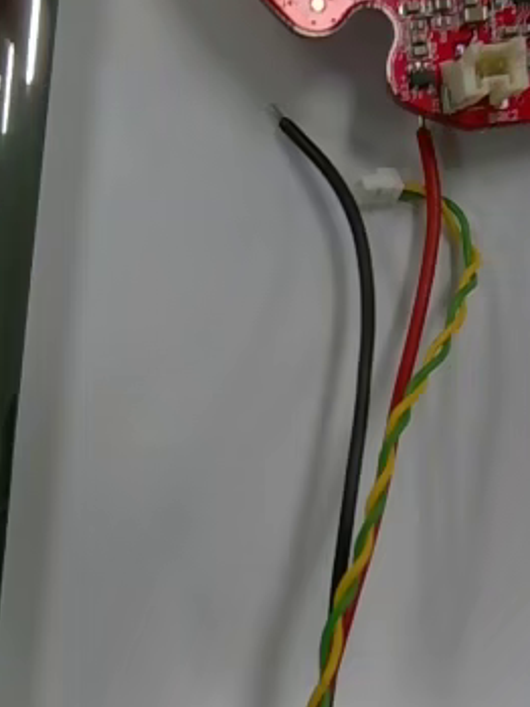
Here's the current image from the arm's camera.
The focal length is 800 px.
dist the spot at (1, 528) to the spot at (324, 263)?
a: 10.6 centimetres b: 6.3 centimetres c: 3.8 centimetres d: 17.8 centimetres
b
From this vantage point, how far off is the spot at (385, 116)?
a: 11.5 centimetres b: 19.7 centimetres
a
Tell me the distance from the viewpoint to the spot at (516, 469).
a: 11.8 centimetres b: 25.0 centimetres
a
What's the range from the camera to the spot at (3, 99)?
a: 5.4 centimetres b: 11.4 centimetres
b
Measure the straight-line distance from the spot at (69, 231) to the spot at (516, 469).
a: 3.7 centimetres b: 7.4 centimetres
b
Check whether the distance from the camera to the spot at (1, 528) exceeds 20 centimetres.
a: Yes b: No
b
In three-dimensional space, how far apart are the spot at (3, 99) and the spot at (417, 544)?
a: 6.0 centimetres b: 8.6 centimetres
b
